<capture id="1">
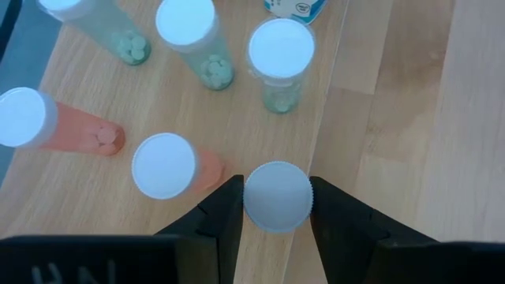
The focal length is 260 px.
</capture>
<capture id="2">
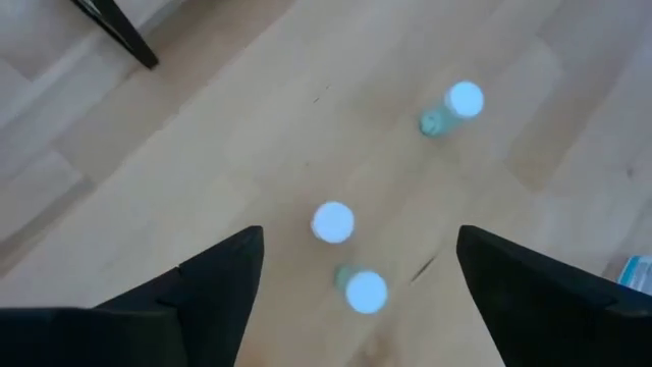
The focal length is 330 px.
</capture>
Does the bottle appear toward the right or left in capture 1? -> left
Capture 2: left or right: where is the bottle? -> right
